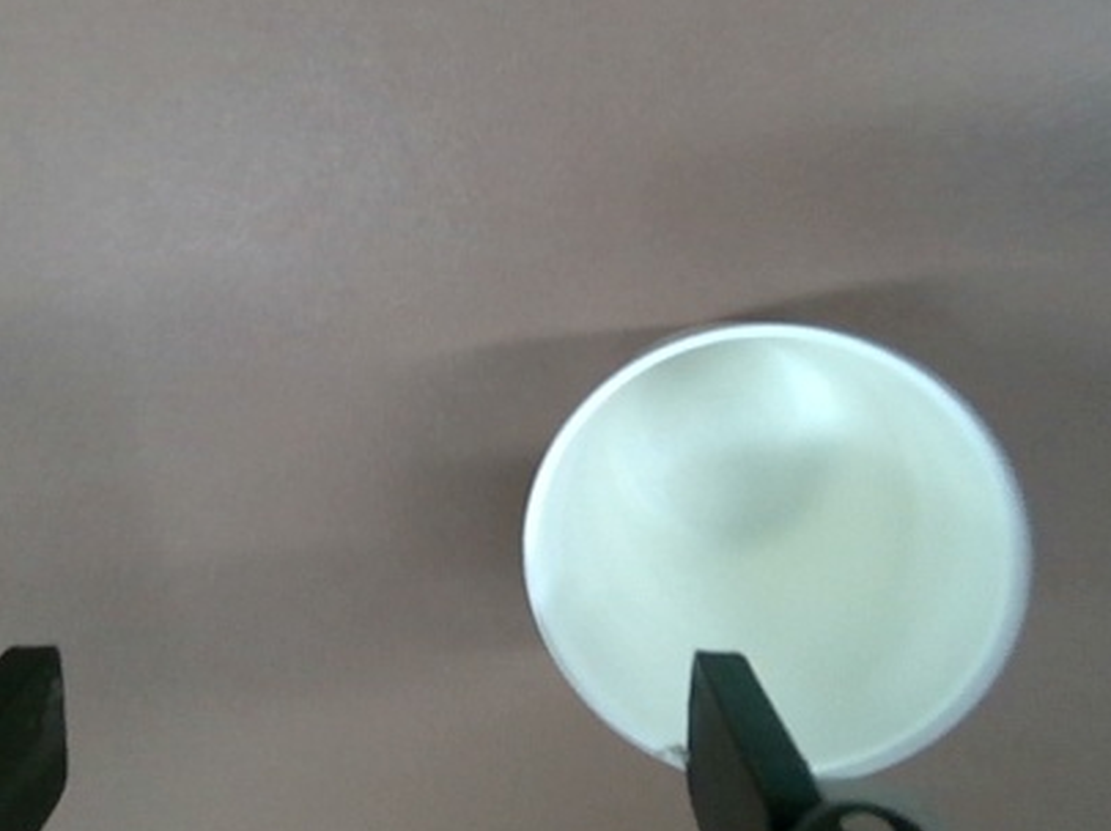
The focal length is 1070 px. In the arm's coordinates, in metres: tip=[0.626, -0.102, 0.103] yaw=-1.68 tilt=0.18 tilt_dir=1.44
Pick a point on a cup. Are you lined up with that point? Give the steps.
Cup: at (774, 547)
Spot straight below the gripper: (476, 515)
Offset right in the picture ≈ 0.071 m
Offset up in the picture ≈ -0.001 m
Picture right, in the arm's axes = (cos(yaw), sin(yaw)) = (cos(-1.68), sin(-1.68)) = (-0.109, -0.994)
Picture up, in the arm's axes = (-sin(yaw), cos(yaw)) = (0.994, -0.109)
Move = offset right · picture right + offset up · picture up = 0.071 · (-0.109, -0.994) + (-0.001) · (0.994, -0.109) = (-0.009, -0.070) m
New position = tip + move = (0.626, -0.102) + (-0.009, -0.070) = (0.617, -0.172) m
Distance to move = √((-0.009)² + (-0.070)²) = 0.071 m
Lined up (within 0.02 m)? 0.071 ≥ 0.02, so no
